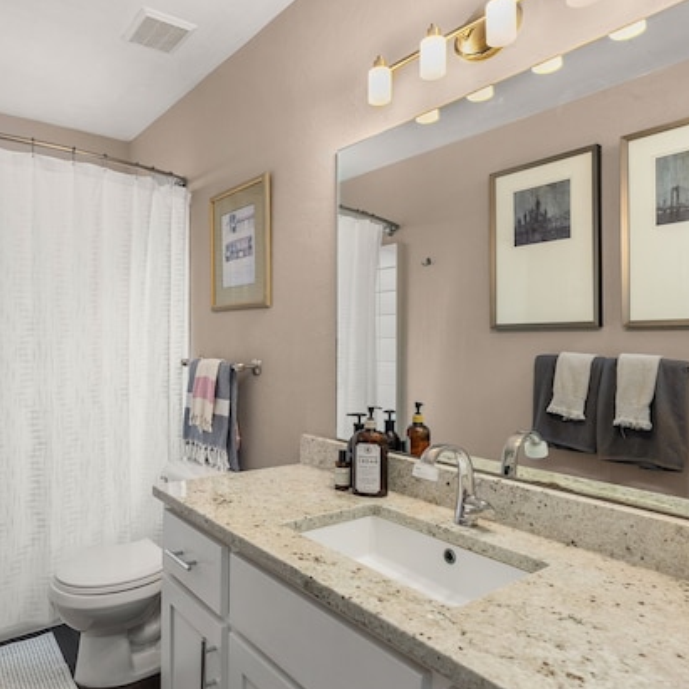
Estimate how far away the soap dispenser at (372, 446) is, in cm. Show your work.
Endpoints: (371, 407), (369, 497)
True span ≈ 24.2 cm
Span in pixels = √((371 - 369)² + (497 - 407)²) = 90 px
Focal length ≈ 550 px
Depth = focal length · true span / span in pixels = 550 · 24.2 / 90 = 147.9 cm
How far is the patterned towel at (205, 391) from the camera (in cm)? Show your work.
Endpoints: (209, 358), (198, 429)
True span ≈ 30.6 cm
Span in pixels = √((209 - 198)² + (429 - 358)²) = 72 px
Depth = focal length · true span / span in pixels = 550 · 30.6 / 72 = 233.8 cm
